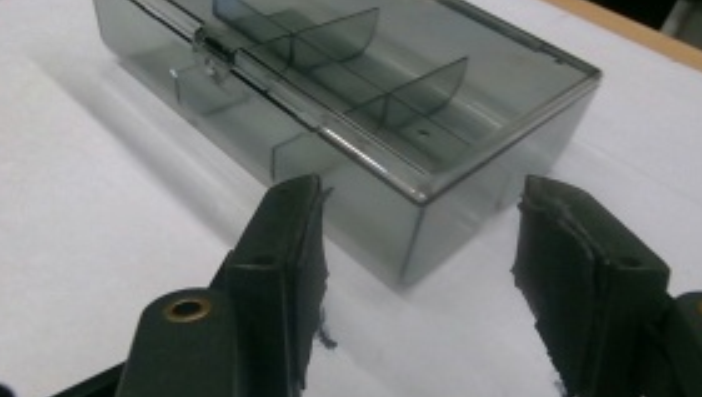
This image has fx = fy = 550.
For the box located at (351, 93) and pixel (580, 93), whose distance to the camera is larger?
The box located at (351, 93)
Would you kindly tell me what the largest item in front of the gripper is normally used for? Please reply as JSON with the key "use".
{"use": "storing and sorting small items"}
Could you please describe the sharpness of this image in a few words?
Slightly soft and grainy
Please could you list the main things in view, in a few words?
Clear compartment box, gripper fingers, white surface
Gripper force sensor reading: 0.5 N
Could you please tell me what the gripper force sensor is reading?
The gripper force sensor is reading 0.5 N.
